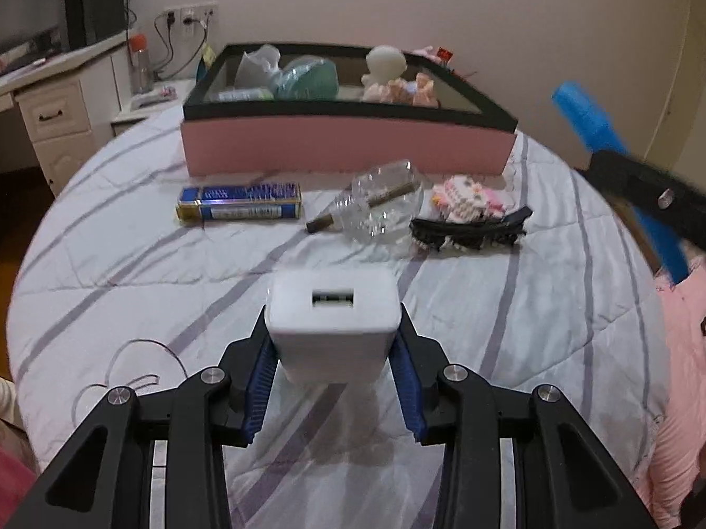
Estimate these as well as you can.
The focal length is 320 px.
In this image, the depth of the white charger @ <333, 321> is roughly 86 millimeters.
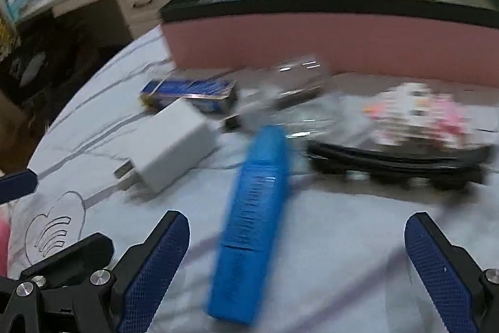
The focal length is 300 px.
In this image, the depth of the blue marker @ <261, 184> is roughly 131 millimeters.
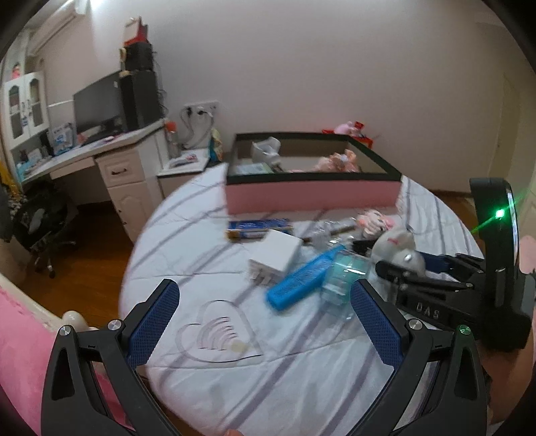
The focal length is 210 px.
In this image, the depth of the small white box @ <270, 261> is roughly 192 millimeters.
